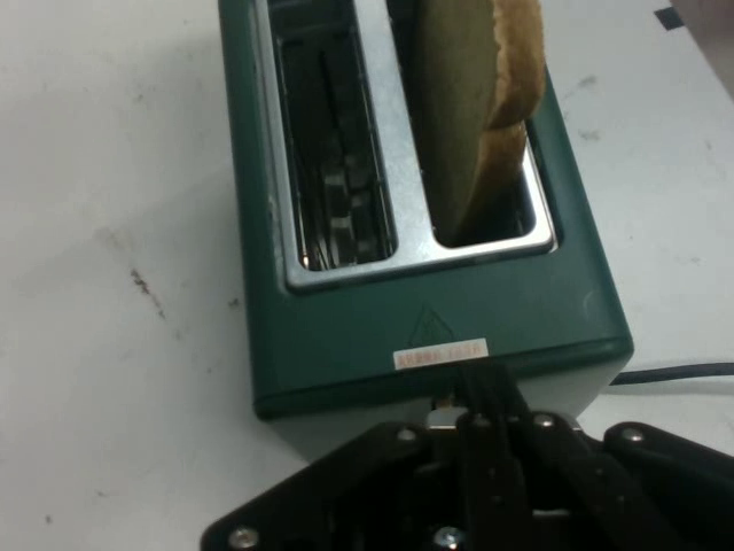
1. What is the distance between the camera and the bread seen at (470, 105)?
A: 12.7 cm
B: 25.1 cm
C: 6.4 cm
D: 49.6 cm
B
2. What is the distance between the camera and the spot at (217, 379)?
A: 40.7 cm
B: 76.3 cm
A
3. What is the distance between the camera and the spot at (533, 233)?
A: 8.2 cm
B: 14.1 cm
C: 24.2 cm
D: 4.8 cm
C
4. What is the distance between the camera and the spot at (544, 253)?
A: 35.8 cm
B: 79.0 cm
C: 53.1 cm
D: 24.1 cm
D
5. What is the distance between the camera and the spot at (709, 433)?
A: 67.0 cm
B: 36.7 cm
B
